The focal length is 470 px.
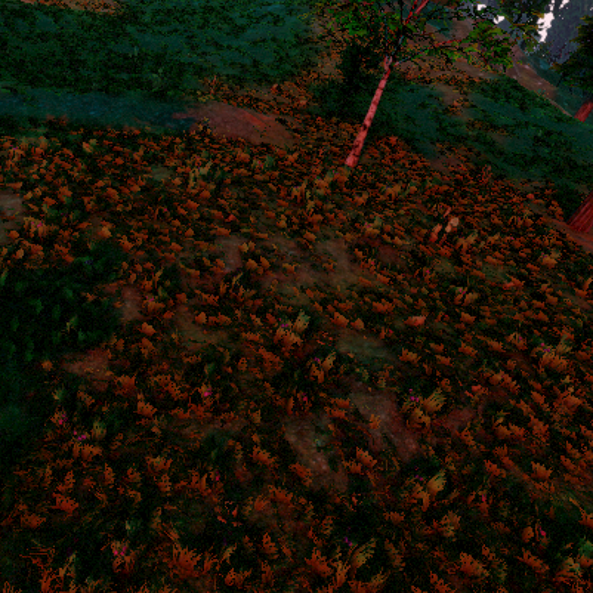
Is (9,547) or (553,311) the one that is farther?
(553,311)

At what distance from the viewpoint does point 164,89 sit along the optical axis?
16430mm

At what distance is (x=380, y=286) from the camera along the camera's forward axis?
9.33 meters

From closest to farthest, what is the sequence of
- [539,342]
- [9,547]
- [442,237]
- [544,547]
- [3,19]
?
[9,547] → [544,547] → [539,342] → [442,237] → [3,19]

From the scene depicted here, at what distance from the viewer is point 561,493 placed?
6494 millimetres

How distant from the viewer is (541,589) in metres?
5.40

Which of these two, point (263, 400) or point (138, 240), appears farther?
point (138, 240)

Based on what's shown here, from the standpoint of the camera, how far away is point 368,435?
6471mm

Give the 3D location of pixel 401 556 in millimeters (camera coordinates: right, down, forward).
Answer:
(1137, 2850, 5364)

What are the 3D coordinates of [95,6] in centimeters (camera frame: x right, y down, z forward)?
(-1375, -1977, 3094)

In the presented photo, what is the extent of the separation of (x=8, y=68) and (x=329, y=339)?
64.1 feet

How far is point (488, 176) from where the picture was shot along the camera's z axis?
1714 cm

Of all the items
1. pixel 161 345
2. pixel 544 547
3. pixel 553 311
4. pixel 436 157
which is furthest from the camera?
pixel 436 157

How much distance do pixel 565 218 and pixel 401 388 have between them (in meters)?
11.7

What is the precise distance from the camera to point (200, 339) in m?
7.46

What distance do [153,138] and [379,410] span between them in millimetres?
11373

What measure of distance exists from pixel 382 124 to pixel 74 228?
1562 cm

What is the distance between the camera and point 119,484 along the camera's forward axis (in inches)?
220

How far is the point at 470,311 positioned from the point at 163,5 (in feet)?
107

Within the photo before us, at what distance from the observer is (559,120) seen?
23287 millimetres

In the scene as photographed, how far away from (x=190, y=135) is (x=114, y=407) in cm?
1110

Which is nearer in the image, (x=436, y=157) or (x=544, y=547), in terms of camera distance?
(x=544, y=547)

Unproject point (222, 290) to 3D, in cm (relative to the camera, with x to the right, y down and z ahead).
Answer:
(-132, -11, 825)
